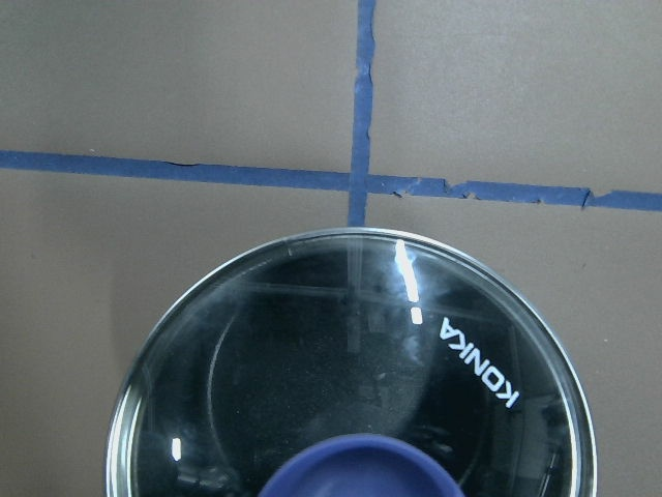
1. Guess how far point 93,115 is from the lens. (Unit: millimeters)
Around 263 millimeters.
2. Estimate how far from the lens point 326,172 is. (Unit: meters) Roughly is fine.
Looks like 0.26 meters.
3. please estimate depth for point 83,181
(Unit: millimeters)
Somewhere near 263 millimeters.
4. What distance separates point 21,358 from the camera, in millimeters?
It's roughly 261 millimeters from the lens.
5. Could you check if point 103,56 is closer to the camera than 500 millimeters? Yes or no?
yes
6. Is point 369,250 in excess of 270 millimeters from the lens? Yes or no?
no
